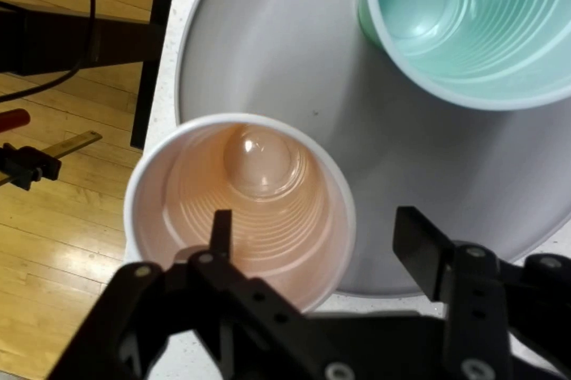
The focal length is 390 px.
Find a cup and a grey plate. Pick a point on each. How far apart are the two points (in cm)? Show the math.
Cup: pixel (238, 162), depth ≈ 25.6 cm
Grey plate: pixel (281, 61), depth ≈ 24.1 cm
Offset in the image plane ≈ 6.8 cm
Depth offset = 25.6 - 24.1 = 1.5 cm
Distance = sqrt(offset in the image plane^2 + depth offset^2) = sqrt(6.8^2 + 1.5^2) = 7.0 cm
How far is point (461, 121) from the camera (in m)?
0.241
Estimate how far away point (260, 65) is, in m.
0.243
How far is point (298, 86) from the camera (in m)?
0.245
